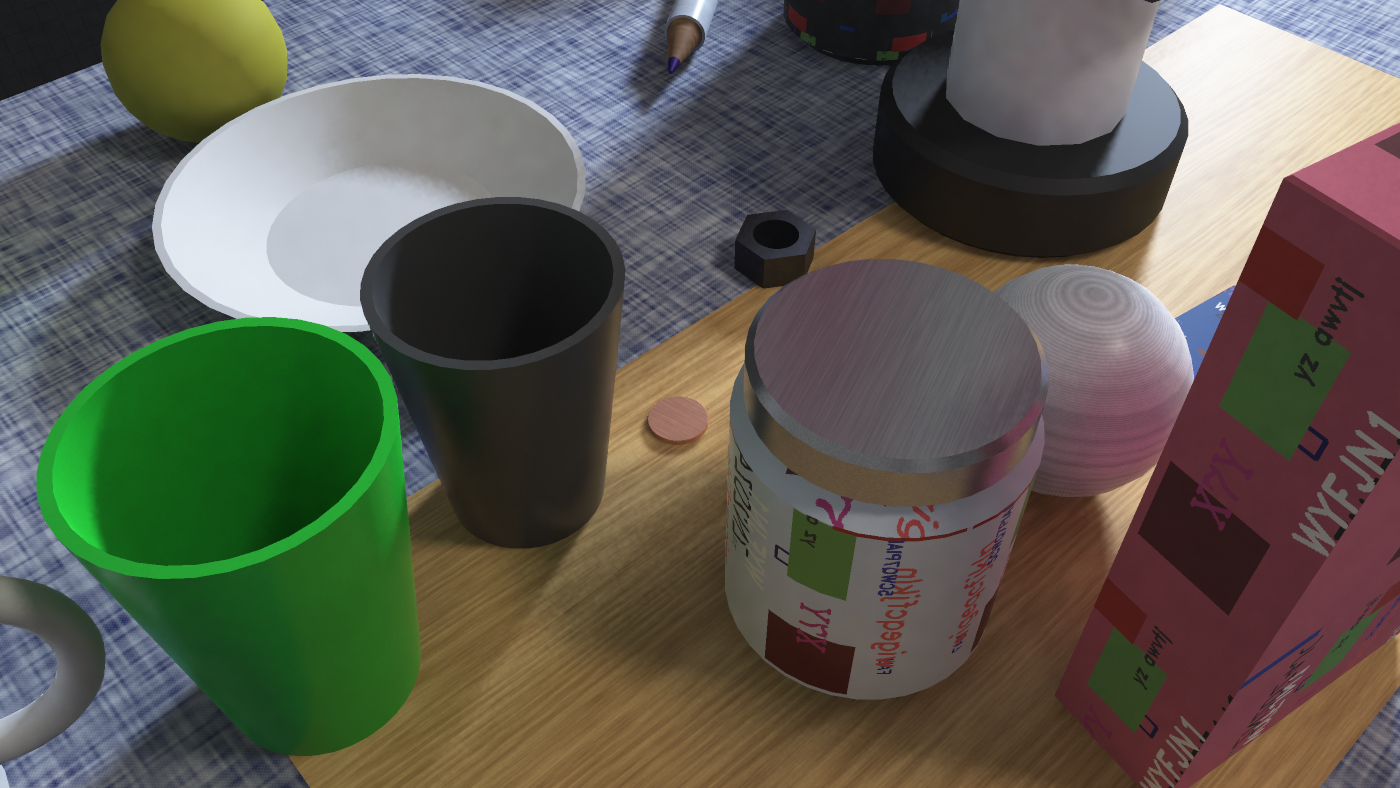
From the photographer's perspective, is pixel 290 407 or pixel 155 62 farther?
pixel 155 62

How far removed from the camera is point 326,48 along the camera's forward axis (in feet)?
1.732

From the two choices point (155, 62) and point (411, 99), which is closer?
point (155, 62)

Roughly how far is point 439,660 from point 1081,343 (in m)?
0.189

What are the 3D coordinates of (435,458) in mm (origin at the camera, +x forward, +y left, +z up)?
(313, 71, -17)

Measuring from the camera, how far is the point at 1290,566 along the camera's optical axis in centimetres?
21.6

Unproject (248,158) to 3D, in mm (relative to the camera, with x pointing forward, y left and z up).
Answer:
(443, 171, 89)

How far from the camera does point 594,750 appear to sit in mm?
294

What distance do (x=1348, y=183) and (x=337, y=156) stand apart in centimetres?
37.2

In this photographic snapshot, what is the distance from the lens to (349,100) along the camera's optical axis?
0.464m

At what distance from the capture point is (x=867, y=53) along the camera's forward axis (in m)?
0.509

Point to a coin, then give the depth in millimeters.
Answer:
[677, 420], 369 millimeters

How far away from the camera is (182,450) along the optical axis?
0.276 metres

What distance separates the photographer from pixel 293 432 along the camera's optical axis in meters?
0.286

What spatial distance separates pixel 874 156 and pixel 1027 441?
0.233m

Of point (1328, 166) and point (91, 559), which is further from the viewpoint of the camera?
point (91, 559)

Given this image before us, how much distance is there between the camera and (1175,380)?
0.311m

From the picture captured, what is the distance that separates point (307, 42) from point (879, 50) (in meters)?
0.257

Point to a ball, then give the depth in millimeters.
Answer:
[1101,375], 304 millimeters
